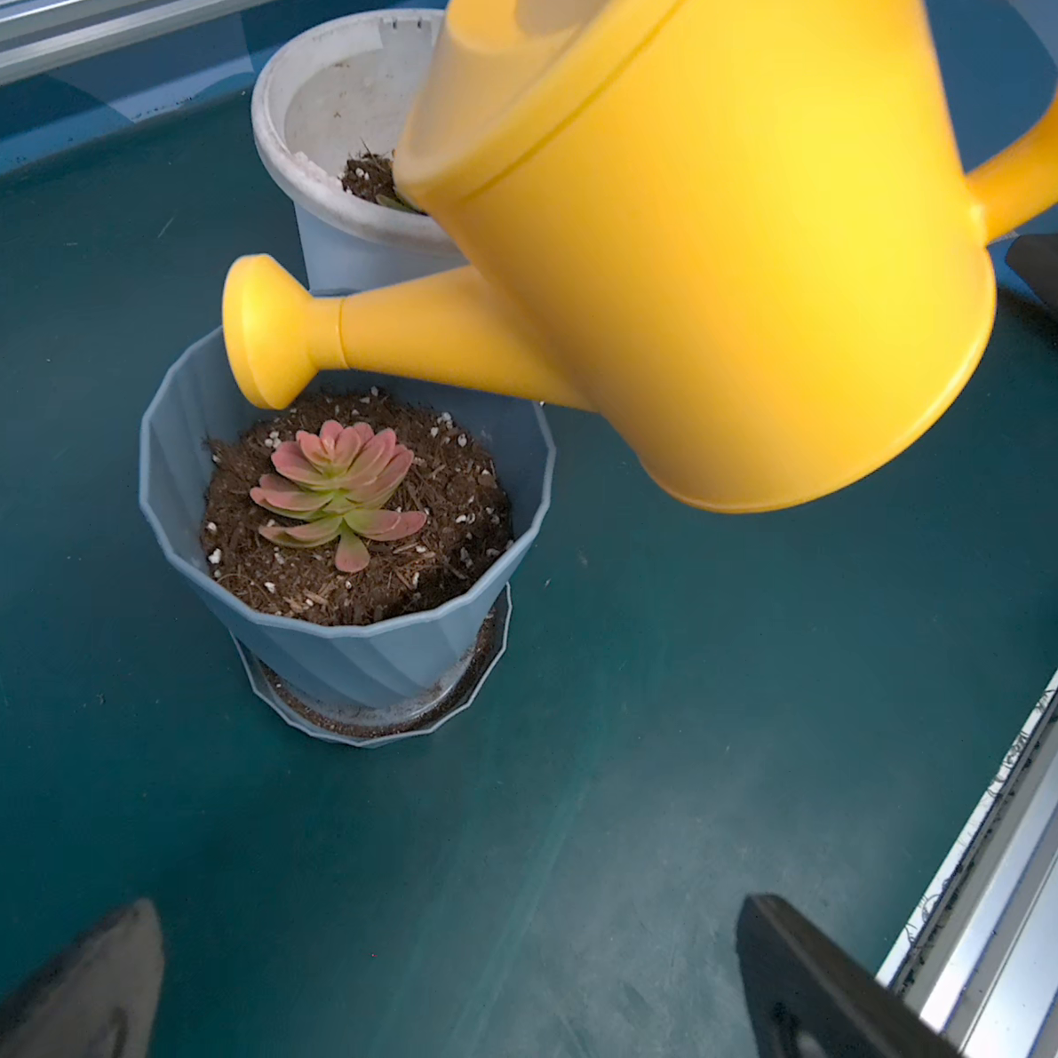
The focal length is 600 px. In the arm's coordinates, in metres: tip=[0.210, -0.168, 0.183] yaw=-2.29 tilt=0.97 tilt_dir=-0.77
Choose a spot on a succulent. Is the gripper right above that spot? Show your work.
Succulent: pixel (346, 467)
Spot straight below the gripper: (419, 910)
Offset right in the image: about -0.033 m
Offset up in the image: about 0.133 m
Image right, in the arm's axes = (cos(yaw), sin(yaw)) = (cos(-2.29), sin(-2.29)) = (-0.659, -0.752)
Image up, in the arm's axes = (-sin(yaw), cos(yaw)) = (0.752, -0.659)
Move = offset right * image right + offset up * image up = -0.033 * (-0.659, -0.752) + 0.133 * (0.752, -0.659) = (0.122, -0.063) m
New position = tip + move = (0.210, -0.168) + (0.122, -0.063) = (0.332, -0.231) m
Distance to move = sqrt(0.122^2 + (-0.063)^2) = 0.137 m
Lined up (within 0.02 m)? 0.137 >= 0.02, so no
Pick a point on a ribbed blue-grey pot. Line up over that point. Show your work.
Ribbed blue-grey pot: pixel (381, 664)
Spot straight below the gripper: (419, 910)
Offset right in the image: about -0.017 m
Offset up in the image: about 0.065 m
Image right, in the arm's axes = (cos(yaw), sin(yaw)) = (cos(-2.29), sin(-2.29)) = (-0.659, -0.752)
Image up, in the arm's axes = (-sin(yaw), cos(yaw)) = (0.752, -0.659)
Move = offset right * image right + offset up * image up = -0.017 * (-0.659, -0.752) + 0.065 * (0.752, -0.659) = (0.060, -0.030) m
New position = tip + move = (0.210, -0.168) + (0.060, -0.030) = (0.270, -0.198) m
Distance to move = sqrt(0.060^2 + (-0.030)^2) = 0.067 m
Lined up before the move (within 0.02 m)? 0.067 >= 0.02, so no
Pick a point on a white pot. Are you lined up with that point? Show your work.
White pot: pixel (339, 86)
Spot straight below the gripper: (419, 910)
Offset right in the image: about -0.049 m
Offset up in the image: about 0.329 m
Image right, in the arm's axes = (cos(yaw), sin(yaw)) = (cos(-2.29), sin(-2.29)) = (-0.659, -0.752)
Image up, in the arm's axes = (-sin(yaw), cos(yaw)) = (0.752, -0.659)
Move = offset right * image right + offset up * image up = -0.049 * (-0.659, -0.752) + 0.329 * (0.752, -0.659) = (0.280, -0.180) m
New position = tip + move = (0.210, -0.168) + (0.280, -0.180) = (0.490, -0.348) m
Distance to move = sqrt(0.280^2 + (-0.180)^2) = 0.333 m
Lined up (within 0.02 m)? 0.333 >= 0.02, so no
